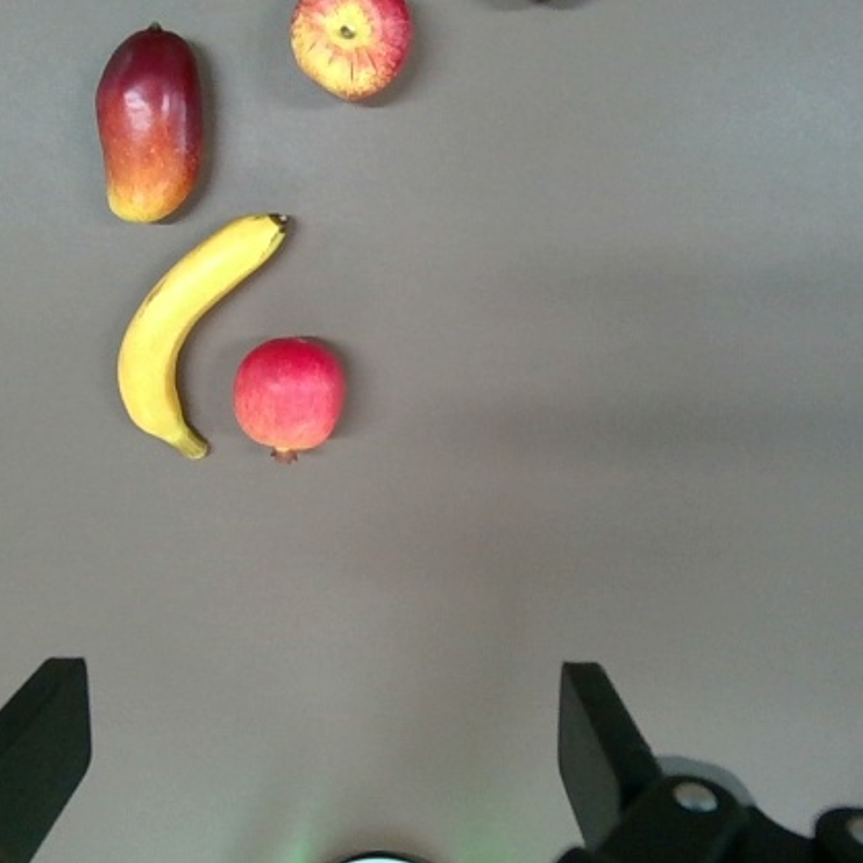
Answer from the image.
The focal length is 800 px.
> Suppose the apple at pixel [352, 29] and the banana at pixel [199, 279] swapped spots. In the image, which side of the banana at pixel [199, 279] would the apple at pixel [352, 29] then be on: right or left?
left
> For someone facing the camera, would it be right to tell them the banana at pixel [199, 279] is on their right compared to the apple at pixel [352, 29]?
yes
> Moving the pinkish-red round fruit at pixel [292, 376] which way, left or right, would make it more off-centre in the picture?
left
